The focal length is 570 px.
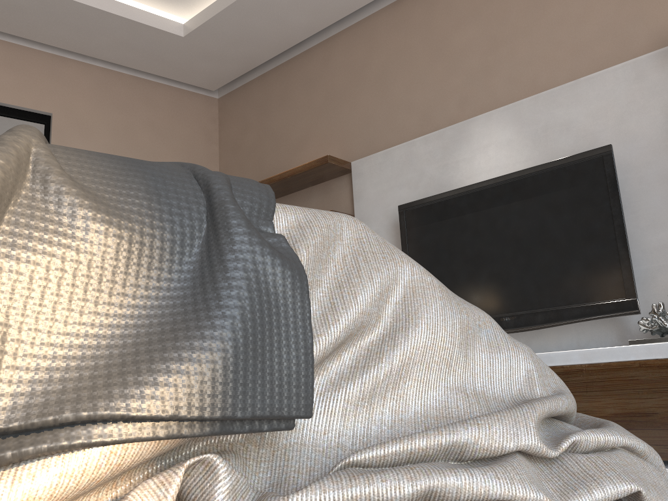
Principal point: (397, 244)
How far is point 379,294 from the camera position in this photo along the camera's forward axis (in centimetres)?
59

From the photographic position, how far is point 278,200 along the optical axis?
12.6 ft

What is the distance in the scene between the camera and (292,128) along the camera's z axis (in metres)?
3.83

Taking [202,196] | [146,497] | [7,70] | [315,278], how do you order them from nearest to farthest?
[146,497], [202,196], [315,278], [7,70]

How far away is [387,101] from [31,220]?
3070mm

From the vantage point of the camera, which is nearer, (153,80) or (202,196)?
(202,196)

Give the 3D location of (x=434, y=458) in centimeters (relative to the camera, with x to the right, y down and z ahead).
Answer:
(3, 18, 49)

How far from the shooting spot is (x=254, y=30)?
3.59 meters

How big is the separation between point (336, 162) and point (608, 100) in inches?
59.6

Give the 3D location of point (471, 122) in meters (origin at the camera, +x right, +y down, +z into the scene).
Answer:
(0.38, -0.62, 2.93)

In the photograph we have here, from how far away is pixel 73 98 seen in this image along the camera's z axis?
368 cm

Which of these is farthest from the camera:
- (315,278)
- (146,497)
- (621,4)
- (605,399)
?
(621,4)

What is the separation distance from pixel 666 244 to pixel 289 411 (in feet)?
7.14

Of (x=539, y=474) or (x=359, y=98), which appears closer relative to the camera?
(x=539, y=474)

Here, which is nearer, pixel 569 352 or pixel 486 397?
pixel 486 397

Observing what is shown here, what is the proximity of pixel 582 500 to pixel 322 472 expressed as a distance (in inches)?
8.6

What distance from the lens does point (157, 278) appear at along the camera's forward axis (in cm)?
45

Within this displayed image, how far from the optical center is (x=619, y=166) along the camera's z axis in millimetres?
2445

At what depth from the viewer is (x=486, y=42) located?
298cm

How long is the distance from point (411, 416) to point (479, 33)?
9.20 ft

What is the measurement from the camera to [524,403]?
0.56 metres

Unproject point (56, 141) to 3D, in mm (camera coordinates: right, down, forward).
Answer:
(-2114, -639, 3562)

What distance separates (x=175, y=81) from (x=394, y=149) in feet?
6.52
